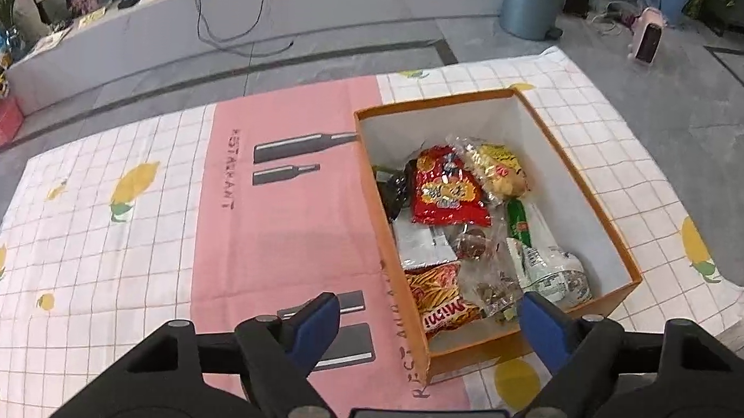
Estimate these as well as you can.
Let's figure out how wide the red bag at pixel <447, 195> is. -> ~7.7 cm
